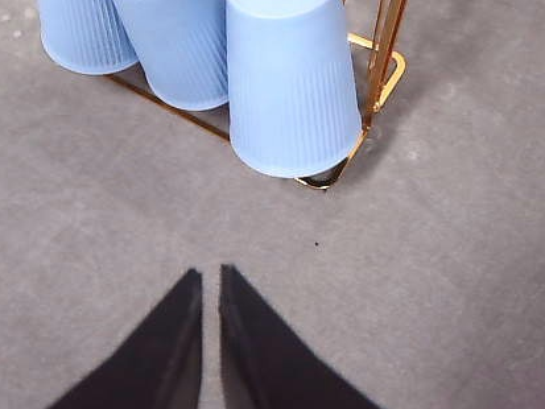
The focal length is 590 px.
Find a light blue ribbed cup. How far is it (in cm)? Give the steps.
Location: (296, 123)
Endpoints: (228, 66), (349, 62)
Size in the image = sqrt((349 - 228)^2 + (66 - 62)^2) = 121 px
Physical size ≈ 6.4 cm
Depth = focal length * physical size / size in the image = 590 * 6.4 / 121 = 31.2 cm
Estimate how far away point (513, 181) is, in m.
0.385
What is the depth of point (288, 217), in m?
0.388
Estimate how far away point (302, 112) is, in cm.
31.5
